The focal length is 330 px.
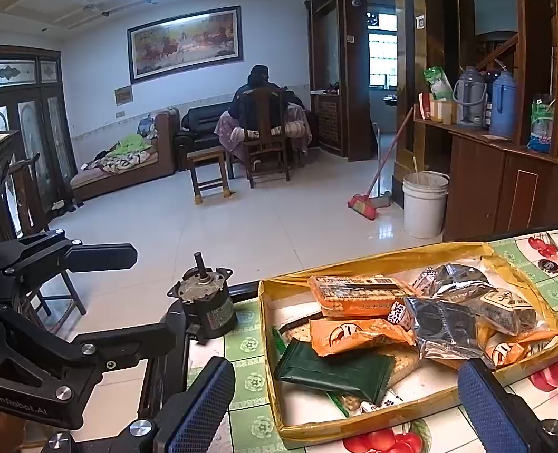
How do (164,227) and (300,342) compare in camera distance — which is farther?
(164,227)

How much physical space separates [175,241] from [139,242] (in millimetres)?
389

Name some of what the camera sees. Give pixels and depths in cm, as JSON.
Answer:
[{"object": "small grey motor", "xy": [207, 302], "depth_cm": 32.3}, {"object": "dark green packet", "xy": [336, 371], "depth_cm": 24.0}, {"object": "shallow yellow box", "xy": [378, 418], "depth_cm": 19.6}, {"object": "barcoded orange pack", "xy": [363, 294], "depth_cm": 30.2}]

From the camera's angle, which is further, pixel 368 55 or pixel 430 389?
pixel 368 55

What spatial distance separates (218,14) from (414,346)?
536.6cm

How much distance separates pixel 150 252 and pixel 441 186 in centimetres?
209.4

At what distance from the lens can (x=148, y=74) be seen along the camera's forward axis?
444.8 cm

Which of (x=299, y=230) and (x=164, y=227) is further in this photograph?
(x=164, y=227)

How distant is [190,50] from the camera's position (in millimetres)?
4407

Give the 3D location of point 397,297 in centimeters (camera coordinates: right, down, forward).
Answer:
(11.8, 7.0, 30.2)

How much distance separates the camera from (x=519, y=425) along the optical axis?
0.05 m

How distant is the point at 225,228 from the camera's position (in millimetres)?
2494

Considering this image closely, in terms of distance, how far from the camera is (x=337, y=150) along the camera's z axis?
4.13 metres

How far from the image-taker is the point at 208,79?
4605 millimetres

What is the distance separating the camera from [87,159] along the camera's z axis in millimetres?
4648

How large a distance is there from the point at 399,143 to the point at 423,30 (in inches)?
36.63

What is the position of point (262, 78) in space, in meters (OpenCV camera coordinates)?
(-0.218, -1.496, 3.055)

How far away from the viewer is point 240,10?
4.22m
